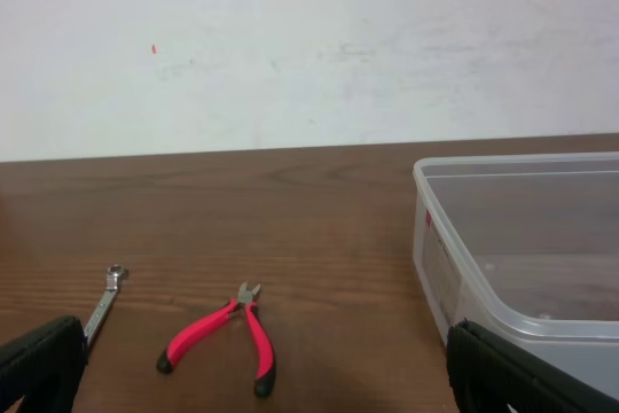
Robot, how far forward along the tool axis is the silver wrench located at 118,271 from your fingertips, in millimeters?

Close to 230 mm.

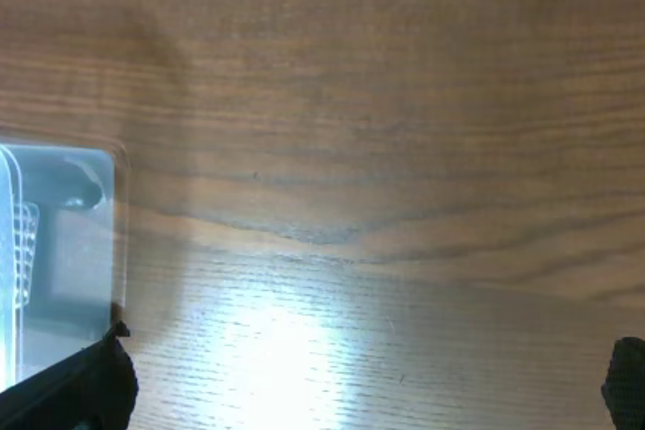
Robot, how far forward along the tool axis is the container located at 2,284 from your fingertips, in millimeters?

Close to 116 mm.

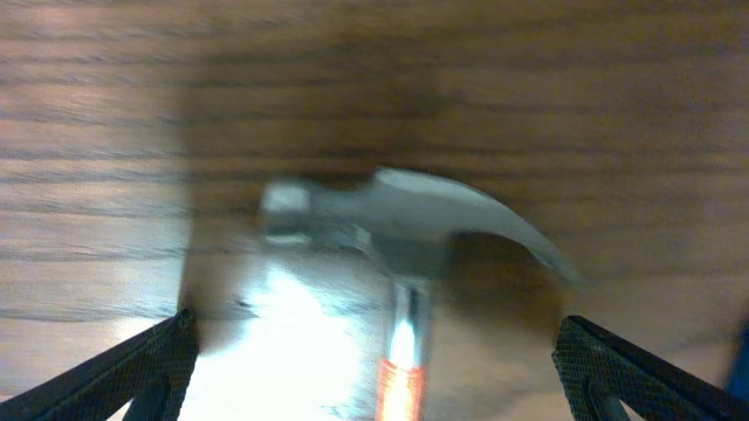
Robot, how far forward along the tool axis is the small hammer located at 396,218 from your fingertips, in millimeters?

Close to 9 mm.

